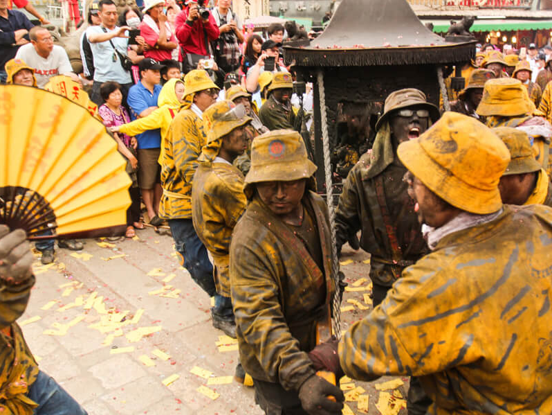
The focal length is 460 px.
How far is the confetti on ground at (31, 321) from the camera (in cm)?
526.2
